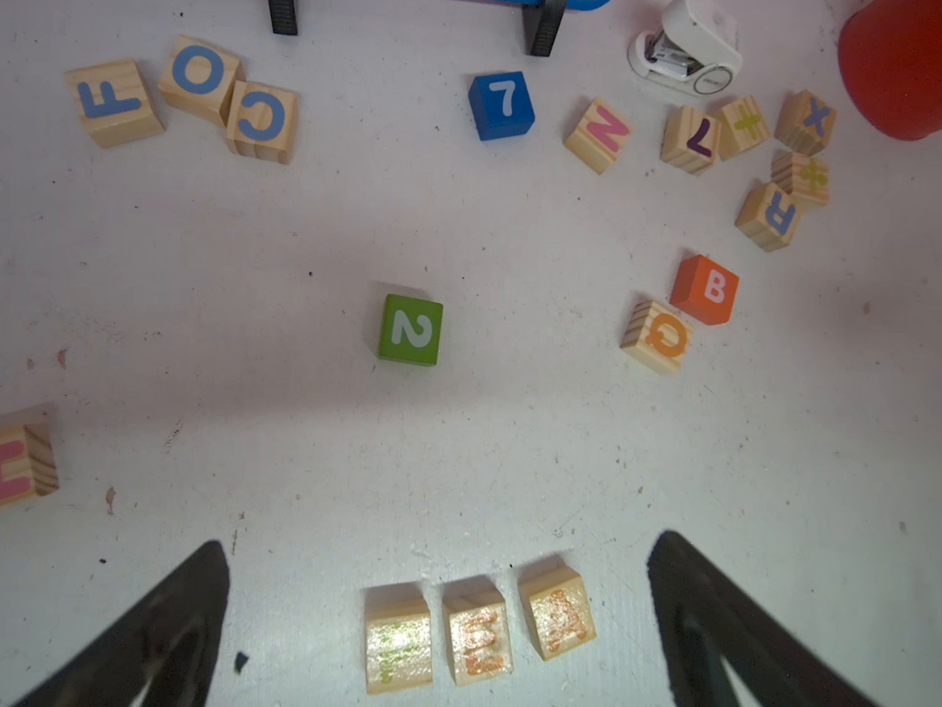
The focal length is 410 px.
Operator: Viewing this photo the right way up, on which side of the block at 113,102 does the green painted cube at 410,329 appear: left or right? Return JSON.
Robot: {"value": "right"}
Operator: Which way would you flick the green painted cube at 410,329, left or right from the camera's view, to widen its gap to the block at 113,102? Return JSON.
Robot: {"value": "right"}
